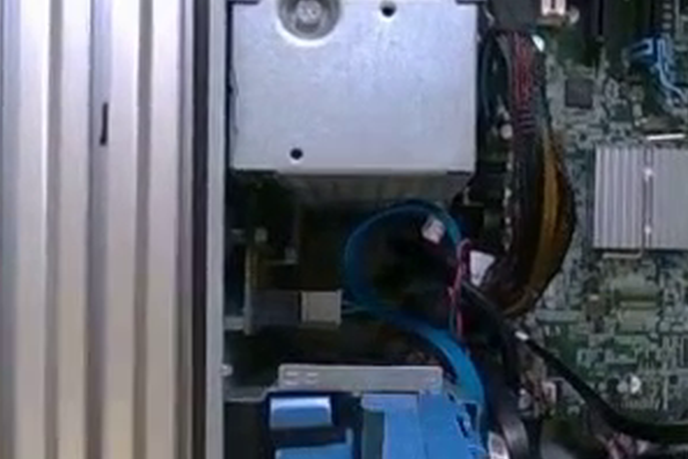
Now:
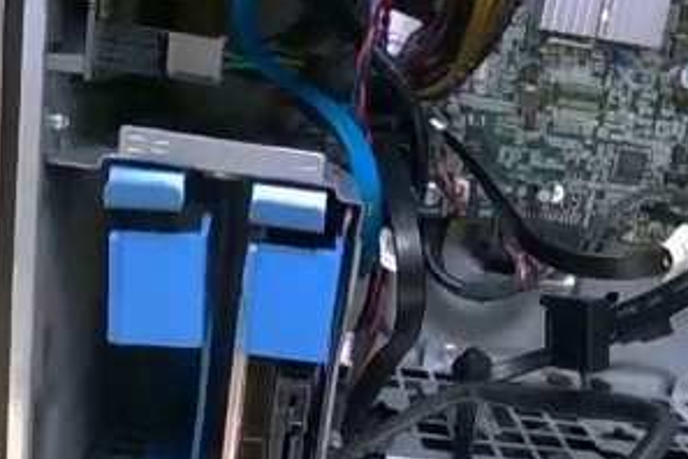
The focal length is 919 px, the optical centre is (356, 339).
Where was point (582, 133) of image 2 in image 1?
[646, 328]
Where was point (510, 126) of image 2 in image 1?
[582, 331]
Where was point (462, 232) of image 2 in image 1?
[554, 430]
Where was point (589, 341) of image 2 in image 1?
out of view
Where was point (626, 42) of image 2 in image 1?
[670, 248]
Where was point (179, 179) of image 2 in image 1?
[326, 401]
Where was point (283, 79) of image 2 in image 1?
[389, 316]
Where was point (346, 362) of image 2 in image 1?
out of view
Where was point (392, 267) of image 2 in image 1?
out of view
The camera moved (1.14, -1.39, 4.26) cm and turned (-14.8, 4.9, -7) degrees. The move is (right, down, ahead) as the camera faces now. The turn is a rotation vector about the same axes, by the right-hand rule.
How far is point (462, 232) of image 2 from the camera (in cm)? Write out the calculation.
Match in image 1: (554, 430)
Lens distortion: small
Corrected for the turn = (554, 430) rotated by (14.8, -4.9, 7) degrees = (476, 211)
Parallax in y = 211 - 232 = -21 px
Pixels from centre = 211 - 339 = -128 px
Depth = (focal length * move down - pixels from centre * move ahead) / parallax = (919 * (-1.39) - (-128) * 4.26) / (-21) = (-1277.41 - (-545.28)) / (-21) = -732.13 / (-21) = 34.9 cm
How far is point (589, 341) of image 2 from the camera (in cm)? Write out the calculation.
Match in image 1: out of view, so can't triangulate
Estimated depth ~ 17.1 cm
